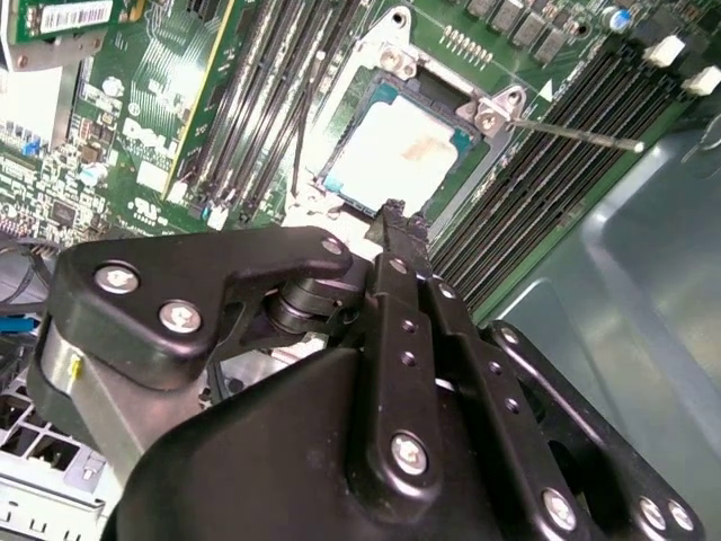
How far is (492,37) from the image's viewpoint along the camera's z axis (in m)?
0.170

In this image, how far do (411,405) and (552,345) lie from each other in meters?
0.143

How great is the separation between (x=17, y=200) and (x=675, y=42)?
297mm

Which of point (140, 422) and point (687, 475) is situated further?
point (687, 475)

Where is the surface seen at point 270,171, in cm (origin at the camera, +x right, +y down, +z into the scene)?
(-4.0, -4.4, 20.4)

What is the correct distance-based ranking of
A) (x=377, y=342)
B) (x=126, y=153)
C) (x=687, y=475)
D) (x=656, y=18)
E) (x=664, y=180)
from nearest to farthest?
1. (x=377, y=342)
2. (x=687, y=475)
3. (x=656, y=18)
4. (x=664, y=180)
5. (x=126, y=153)

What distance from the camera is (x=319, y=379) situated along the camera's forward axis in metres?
0.077

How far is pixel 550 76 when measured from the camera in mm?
176

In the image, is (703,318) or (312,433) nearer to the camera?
(312,433)

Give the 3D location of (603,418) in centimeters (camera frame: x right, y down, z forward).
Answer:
(5.7, 3.5, 10.2)

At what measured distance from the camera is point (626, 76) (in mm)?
171

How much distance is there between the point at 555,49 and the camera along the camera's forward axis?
16.5 centimetres

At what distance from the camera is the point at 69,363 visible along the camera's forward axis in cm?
7.1

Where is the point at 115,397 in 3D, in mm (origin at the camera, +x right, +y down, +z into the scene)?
(-36, 19, 65)

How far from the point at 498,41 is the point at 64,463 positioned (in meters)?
0.286

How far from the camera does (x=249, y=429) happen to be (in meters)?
0.062

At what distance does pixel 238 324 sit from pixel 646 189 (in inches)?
7.07

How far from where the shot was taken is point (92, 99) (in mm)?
195

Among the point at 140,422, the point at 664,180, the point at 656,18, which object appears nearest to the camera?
the point at 140,422

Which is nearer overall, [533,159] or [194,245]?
[194,245]

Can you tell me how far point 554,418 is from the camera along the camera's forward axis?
0.102m

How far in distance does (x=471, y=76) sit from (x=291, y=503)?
172 mm

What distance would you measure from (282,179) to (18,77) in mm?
115
